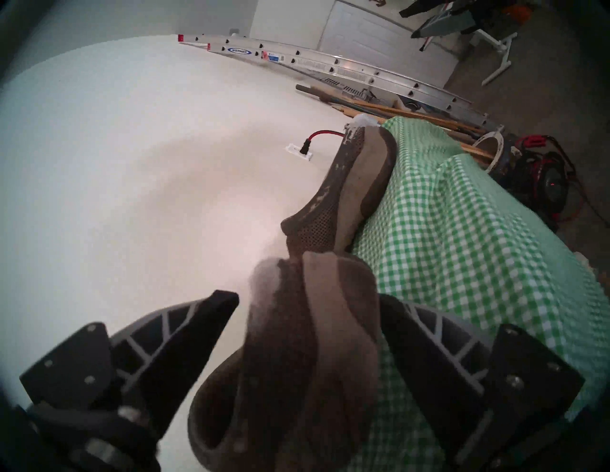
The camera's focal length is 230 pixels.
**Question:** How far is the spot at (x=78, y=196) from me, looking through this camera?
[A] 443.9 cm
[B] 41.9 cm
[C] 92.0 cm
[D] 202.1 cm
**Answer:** B

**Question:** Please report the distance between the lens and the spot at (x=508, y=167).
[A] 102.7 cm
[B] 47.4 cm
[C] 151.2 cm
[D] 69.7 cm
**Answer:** A

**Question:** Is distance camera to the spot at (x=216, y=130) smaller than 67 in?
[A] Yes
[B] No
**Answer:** A

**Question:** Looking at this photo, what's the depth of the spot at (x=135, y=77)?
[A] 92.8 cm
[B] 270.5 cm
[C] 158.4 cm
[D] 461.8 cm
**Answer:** A

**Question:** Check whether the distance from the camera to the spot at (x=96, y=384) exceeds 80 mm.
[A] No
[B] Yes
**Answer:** A

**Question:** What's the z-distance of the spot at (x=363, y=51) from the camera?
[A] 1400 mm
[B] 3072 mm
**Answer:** B

